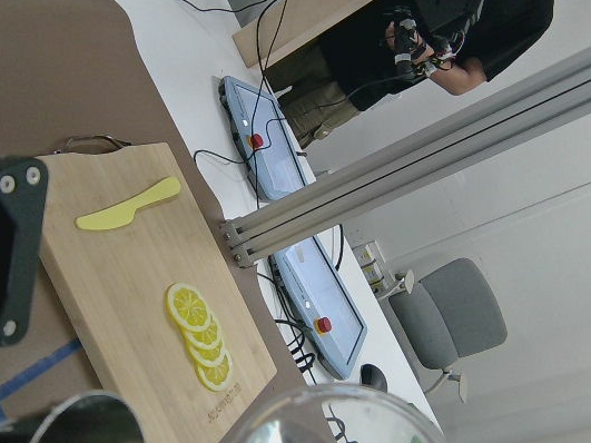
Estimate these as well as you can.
[request] 80 cm: is the person at pixel (511, 22) farther than that from the camera?
[A] No [B] Yes
[reply] [B] Yes
[request] From where this photo was taken, how far away is the point at (452, 79)?
[A] 413 cm [B] 263 cm [C] 168 cm [D] 647 cm
[reply] [C] 168 cm
[request] How far does the camera sit from the point at (143, 394)?
[A] 8 cm [B] 14 cm [C] 26 cm [D] 47 cm
[reply] [D] 47 cm
[request] Could you estimate how far the point at (314, 256) is from the camera?
[A] 112 cm [B] 55 cm
[reply] [A] 112 cm
[request] What's the spatial distance between the point at (452, 79) and the person at pixel (511, 22)?
[A] 25 cm [B] 54 cm
[reply] [A] 25 cm
[request] Judging by depth only, is the point at (202, 161) nearer to the viewer than the point at (345, 289)?
[A] Yes [B] No
[reply] [A] Yes
